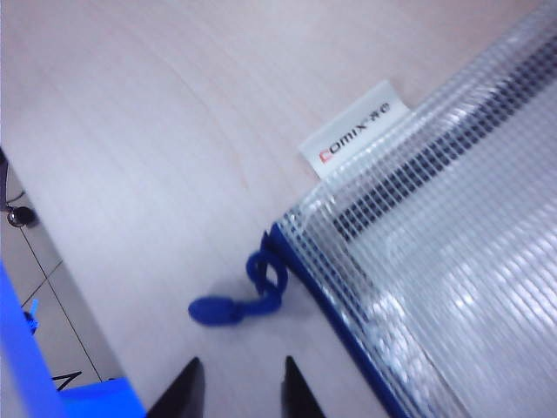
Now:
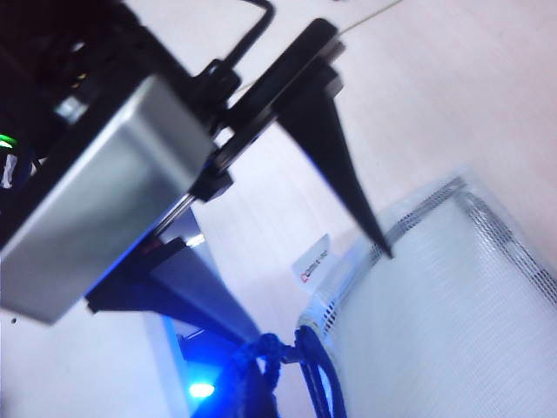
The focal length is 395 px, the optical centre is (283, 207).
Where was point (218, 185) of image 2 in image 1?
moved
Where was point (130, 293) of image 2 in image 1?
moved
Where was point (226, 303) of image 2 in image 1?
moved
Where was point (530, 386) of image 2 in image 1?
out of view
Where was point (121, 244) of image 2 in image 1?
moved
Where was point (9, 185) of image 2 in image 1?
out of view
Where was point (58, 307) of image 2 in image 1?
moved
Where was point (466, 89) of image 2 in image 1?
out of view
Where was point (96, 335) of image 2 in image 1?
out of view
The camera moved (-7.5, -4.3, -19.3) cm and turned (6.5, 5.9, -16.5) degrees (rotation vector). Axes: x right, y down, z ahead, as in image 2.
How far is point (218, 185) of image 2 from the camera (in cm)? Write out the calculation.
Match in image 1: it moved, so can't triangulate
Estimated depth ~ 17.9 cm
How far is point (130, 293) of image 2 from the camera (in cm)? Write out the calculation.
Match in image 1: it moved, so can't triangulate
Estimated depth ~ 17.7 cm
